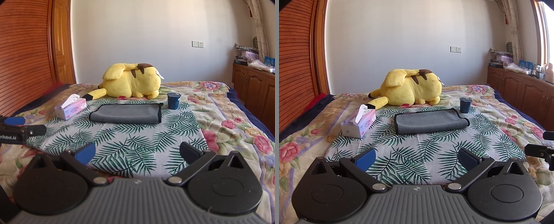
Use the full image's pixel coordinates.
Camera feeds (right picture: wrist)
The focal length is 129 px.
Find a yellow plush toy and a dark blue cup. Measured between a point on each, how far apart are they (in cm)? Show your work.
Yellow plush toy: pixel (411, 88), depth ~ 74.8 cm
Dark blue cup: pixel (465, 105), depth ~ 60.5 cm
Difference across the image ~ 29.6 cm
Depth difference = 74.8 - 60.5 = 14.3 cm
Total distance = sqrt(difference across the image**2 + depth difference**2) = sqrt(29.6**2 + 14.3**2) = 32.9 cm
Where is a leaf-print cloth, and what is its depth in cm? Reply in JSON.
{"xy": [425, 151], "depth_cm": 37.3}
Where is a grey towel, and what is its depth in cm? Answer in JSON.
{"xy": [430, 121], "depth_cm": 51.9}
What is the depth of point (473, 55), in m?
1.619
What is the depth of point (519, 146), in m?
0.385
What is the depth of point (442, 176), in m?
0.282
